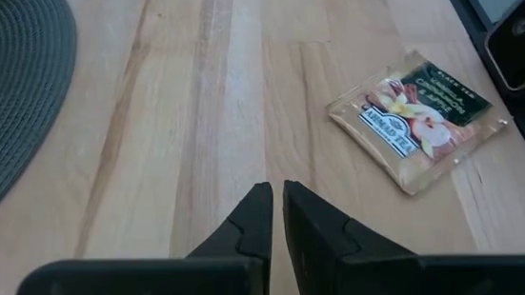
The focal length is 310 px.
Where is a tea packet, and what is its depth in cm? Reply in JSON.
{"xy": [415, 117], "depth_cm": 16.5}
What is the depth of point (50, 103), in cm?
19.6
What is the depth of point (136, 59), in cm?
21.2
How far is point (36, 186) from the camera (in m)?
0.166
